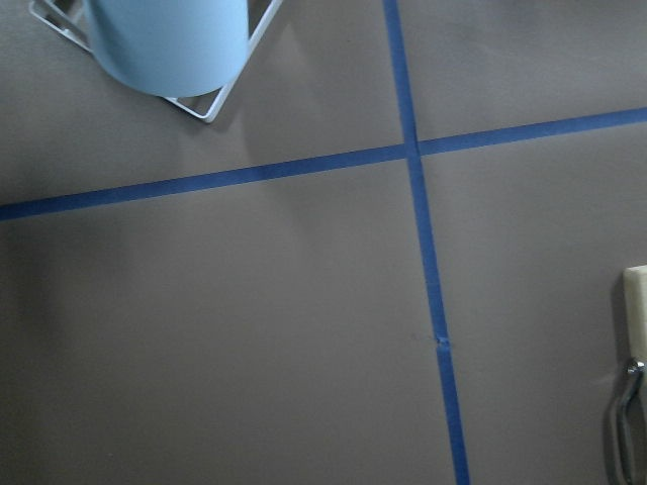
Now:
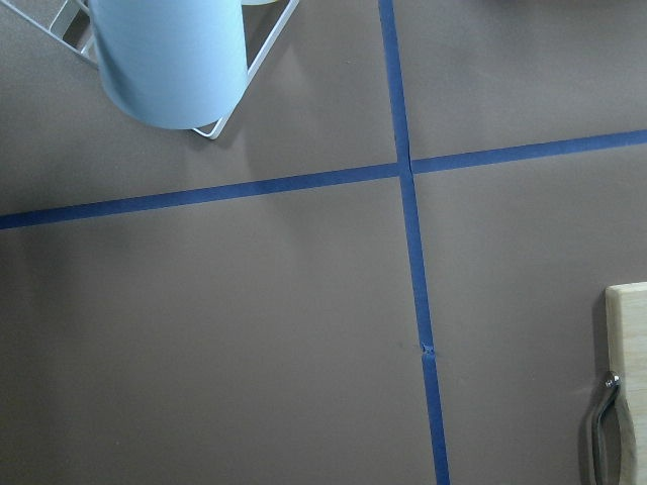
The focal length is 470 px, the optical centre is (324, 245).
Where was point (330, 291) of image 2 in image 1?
[336, 281]
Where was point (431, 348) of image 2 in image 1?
[445, 339]
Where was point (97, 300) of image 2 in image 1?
[85, 299]
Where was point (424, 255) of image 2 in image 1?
[434, 240]
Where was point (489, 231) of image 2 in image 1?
[502, 214]
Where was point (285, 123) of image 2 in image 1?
[285, 105]
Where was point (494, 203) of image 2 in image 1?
[506, 184]
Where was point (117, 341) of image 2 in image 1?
[108, 342]
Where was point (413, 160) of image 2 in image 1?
[421, 141]
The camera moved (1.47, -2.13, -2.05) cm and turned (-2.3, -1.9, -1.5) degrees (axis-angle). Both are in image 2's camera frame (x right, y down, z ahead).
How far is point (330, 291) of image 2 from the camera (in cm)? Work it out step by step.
Same point in image 1: (336, 281)
Lens distortion: small
Corrected for the turn = (336, 281) rotated by (2.3, 1.9, 1.5) degrees = (351, 263)
Disparity in y = 263 - 291 = -28 px
Pixels from centre = 263 - 245 = 18 px
Depth = (focal length * move down - pixels from centre * move ahead) / disparity = (470 * (-2.13) - 18 * (-2.05)) / (-28) = (-1001.1 - (-36.9)) / (-28) = -964.2 / (-28) = 34.4 cm
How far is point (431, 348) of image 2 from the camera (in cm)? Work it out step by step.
Same point in image 1: (445, 339)
Lens distortion: small
Corrected for the turn = (445, 339) rotated by (2.3, 1.9, 1.5) degrees = (459, 324)
Disparity in x = 459 - 431 = 28 px
Pixels from centre = 459 - 324 = 135 px
Depth = (focal length * move right - pixels from centre * move ahead) / disparity = (470 * 1.47 - 135 * (-2.05)) / 28 = (690.9 - (-276.75)) / 28 = 967.65 / 28 = 34.6 cm
